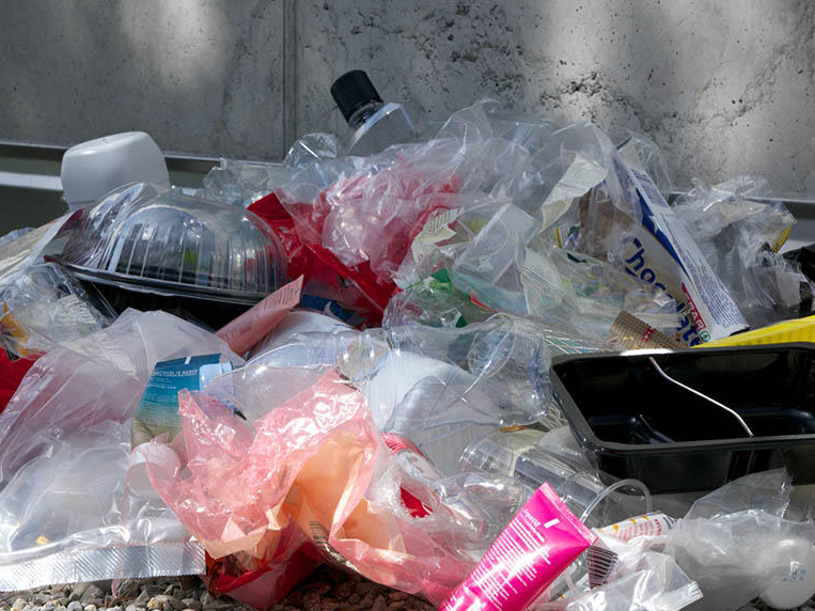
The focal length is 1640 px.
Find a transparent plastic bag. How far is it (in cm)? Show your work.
Position in the image: (323, 491)
Endpoints: (149, 468), (487, 537)
Apparent size = sqrt((487 - 149)**2 + (537 - 468)**2) = 345 px
Real size ~ 17.7 cm
Distance = focal length * real size / apparent size = 1640 * 17.7 / 345 = 84.1 cm
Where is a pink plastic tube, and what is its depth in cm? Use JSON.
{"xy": [507, 578], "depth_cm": 78.3}
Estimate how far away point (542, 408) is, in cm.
94.0
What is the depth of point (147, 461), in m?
0.872
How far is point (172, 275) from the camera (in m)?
1.051
